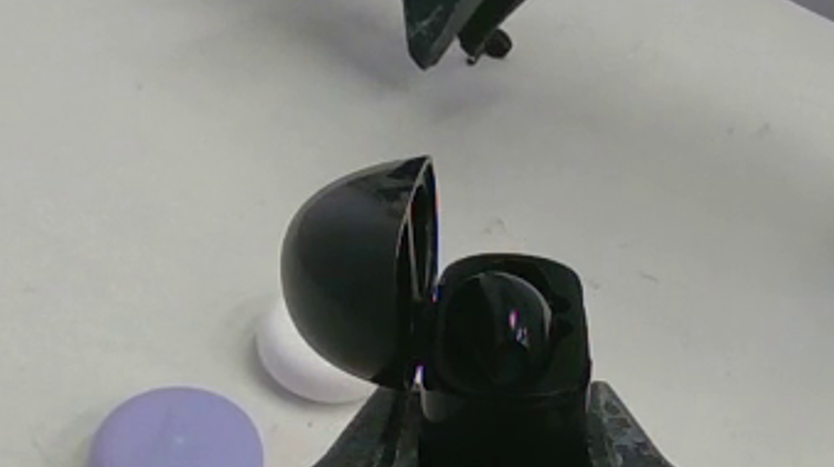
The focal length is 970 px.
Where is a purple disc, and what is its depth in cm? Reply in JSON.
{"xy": [173, 455], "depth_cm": 27.6}
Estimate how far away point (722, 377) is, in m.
0.390
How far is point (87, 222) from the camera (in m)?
0.359
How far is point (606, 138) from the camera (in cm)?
49.7
